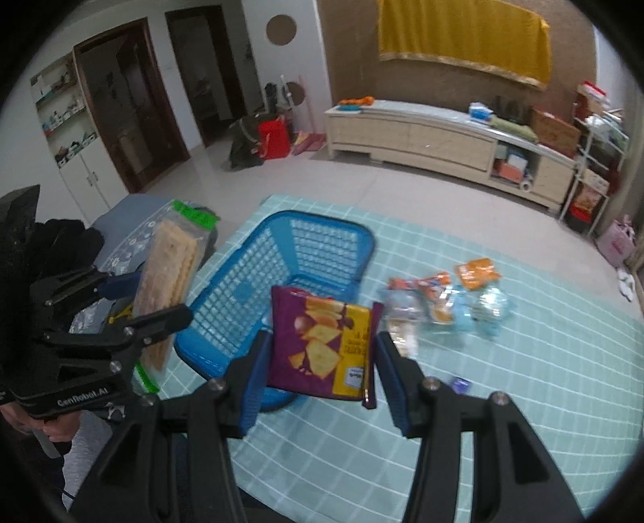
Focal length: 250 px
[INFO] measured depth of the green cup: no green cup visible
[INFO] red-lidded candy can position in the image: no red-lidded candy can visible
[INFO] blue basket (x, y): column 306, row 250
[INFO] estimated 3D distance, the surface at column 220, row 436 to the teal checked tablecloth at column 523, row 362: 420 mm
